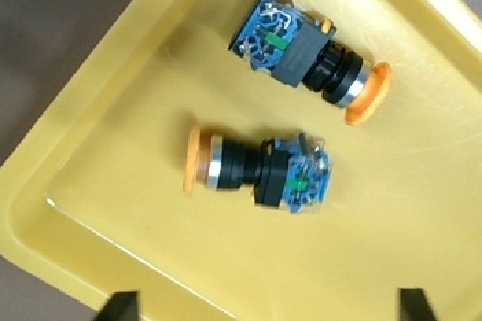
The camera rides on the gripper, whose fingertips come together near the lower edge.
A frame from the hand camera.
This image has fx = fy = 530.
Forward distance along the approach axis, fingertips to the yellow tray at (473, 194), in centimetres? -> 16.9 centimetres
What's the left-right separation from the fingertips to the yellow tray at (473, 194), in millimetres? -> Right by 119 millimetres
